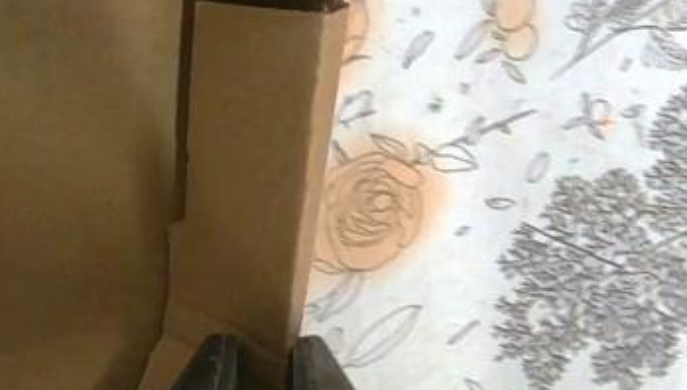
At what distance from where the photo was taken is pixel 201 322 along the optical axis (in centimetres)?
15.5

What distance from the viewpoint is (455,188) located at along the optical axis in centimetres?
19.2

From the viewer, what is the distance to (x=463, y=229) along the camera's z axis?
19.6 centimetres

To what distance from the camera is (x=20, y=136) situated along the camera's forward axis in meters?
0.14

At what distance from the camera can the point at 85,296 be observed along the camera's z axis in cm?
15.4

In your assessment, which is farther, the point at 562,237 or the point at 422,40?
the point at 562,237

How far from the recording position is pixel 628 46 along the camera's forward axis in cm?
20.4

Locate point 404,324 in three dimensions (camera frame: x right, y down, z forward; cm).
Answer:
(1.3, 3.0, 19.5)

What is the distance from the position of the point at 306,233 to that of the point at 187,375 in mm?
30

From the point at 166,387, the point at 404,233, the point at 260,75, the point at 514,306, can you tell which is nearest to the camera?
the point at 260,75

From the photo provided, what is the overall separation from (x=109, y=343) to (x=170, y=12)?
0.207ft

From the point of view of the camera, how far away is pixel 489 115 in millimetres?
190

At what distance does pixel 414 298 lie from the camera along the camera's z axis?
195 mm

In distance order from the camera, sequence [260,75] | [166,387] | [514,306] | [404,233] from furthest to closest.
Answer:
[514,306]
[404,233]
[166,387]
[260,75]

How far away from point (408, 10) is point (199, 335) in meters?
0.08

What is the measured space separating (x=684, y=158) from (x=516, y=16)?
0.225 ft

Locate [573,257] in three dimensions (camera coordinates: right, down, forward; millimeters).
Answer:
(56, 16, 216)

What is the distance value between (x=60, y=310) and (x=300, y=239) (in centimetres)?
5.1

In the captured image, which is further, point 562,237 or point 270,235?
point 562,237

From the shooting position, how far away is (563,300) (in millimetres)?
218

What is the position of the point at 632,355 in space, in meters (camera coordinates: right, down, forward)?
(0.078, 0.044, 0.237)
